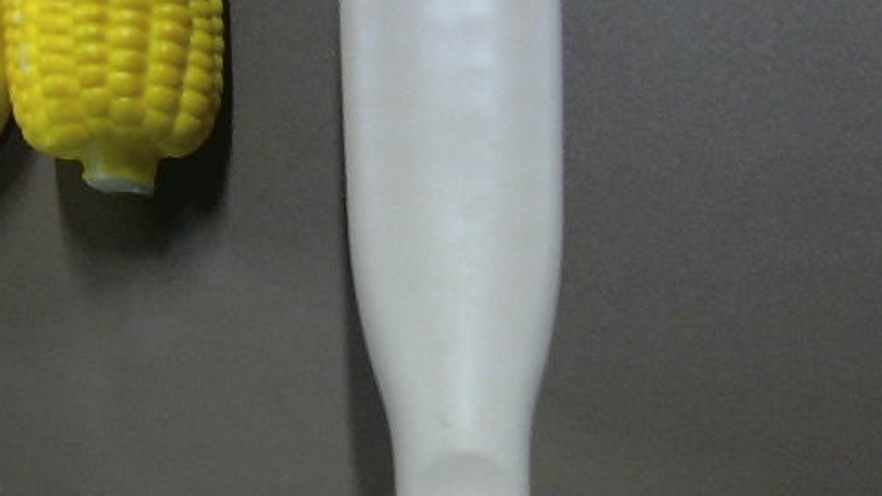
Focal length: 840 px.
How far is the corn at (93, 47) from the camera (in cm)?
19.0
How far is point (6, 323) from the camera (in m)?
0.246
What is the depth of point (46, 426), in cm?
24.7
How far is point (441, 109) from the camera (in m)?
0.126
